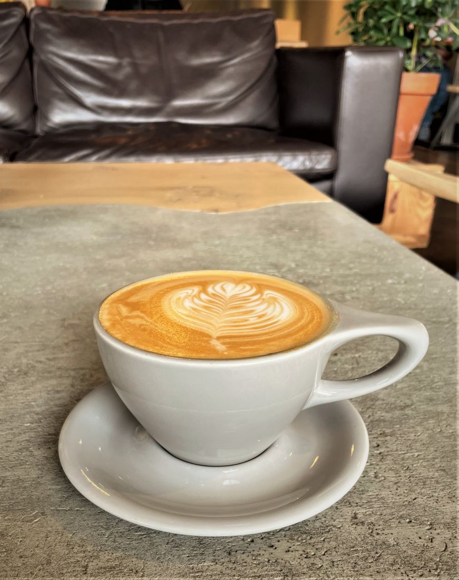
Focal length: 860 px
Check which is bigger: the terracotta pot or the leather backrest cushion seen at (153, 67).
The leather backrest cushion is the larger one.
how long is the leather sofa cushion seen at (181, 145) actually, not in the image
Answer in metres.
Roughly 0.73 metres at its longest.
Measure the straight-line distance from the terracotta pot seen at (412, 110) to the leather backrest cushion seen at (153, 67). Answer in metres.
The distance is about 0.73 metres.
